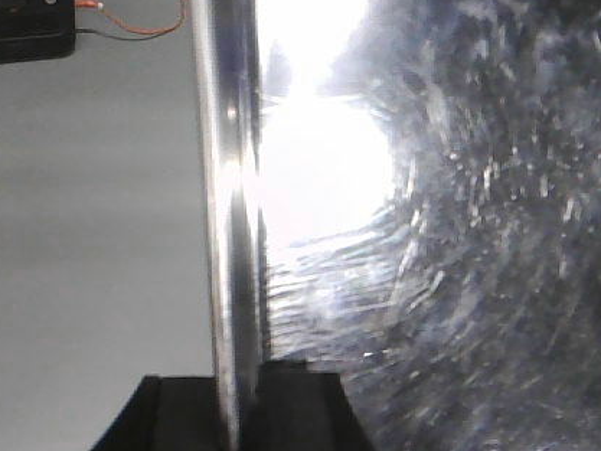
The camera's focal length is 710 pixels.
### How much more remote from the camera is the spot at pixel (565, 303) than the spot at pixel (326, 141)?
Roughly 3.2cm.

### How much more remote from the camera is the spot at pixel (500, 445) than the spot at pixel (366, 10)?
Roughly 2.5cm.

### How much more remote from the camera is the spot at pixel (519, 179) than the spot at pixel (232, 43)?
Roughly 3.4cm.

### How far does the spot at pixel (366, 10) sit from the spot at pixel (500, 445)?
Roughly 11.3cm.

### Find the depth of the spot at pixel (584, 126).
Roughly 18.7cm.

